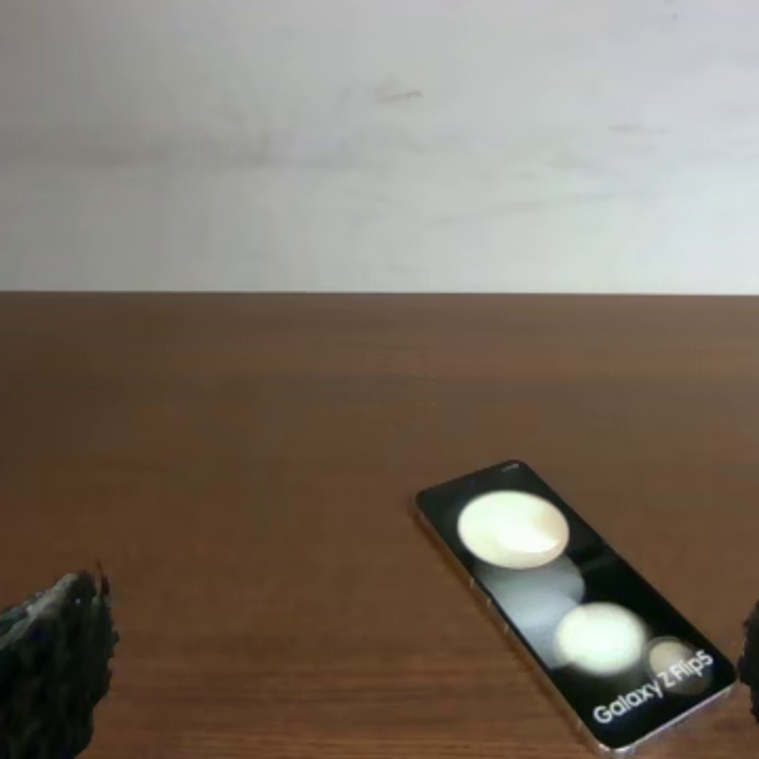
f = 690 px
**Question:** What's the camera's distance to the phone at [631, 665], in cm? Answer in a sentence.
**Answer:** The image puts the phone at [631, 665] at a depth of 28.5 cm.

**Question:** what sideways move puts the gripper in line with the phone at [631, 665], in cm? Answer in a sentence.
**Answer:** The sideways correction needed to align the end effector with the phone at [631, 665] is 8.0 cm right.

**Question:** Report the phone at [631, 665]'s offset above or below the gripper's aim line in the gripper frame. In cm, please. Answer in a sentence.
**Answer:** The gripper's vertical error to the phone at [631, 665], expressed in its own frame, is 16.0 cm down.

